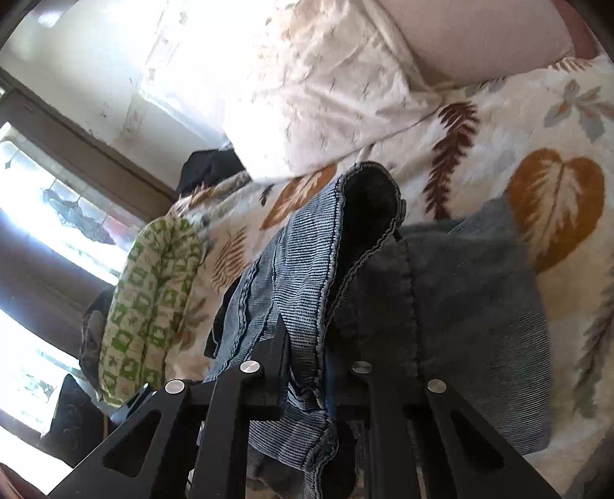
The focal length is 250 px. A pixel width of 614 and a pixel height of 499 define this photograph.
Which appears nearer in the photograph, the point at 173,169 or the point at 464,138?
the point at 464,138

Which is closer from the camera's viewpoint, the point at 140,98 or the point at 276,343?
the point at 276,343

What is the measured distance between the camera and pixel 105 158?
2.823 feet

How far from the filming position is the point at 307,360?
0.294 feet

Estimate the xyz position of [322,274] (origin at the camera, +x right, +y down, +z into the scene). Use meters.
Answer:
(0.006, 0.010, 0.098)

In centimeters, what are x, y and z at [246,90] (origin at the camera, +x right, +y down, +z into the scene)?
(-11.4, -30.5, 38.5)

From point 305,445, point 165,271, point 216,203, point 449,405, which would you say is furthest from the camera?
point 216,203

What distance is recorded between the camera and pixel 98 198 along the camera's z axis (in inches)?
32.84

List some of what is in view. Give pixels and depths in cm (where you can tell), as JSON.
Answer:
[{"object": "green-patterned cloth", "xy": [149, 301], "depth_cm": 42.5}, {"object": "blanket", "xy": [543, 130]}, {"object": "window", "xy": [33, 198]}]

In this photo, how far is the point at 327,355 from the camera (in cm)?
8.3

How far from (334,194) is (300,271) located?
37 mm

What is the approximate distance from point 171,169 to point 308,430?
4.537ft

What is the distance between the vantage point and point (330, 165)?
382 millimetres

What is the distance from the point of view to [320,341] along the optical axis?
0.09 m

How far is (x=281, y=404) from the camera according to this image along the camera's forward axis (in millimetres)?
64

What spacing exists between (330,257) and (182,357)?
14.92 inches

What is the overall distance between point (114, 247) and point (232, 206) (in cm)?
81.4

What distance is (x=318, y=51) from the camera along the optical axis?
0.939ft
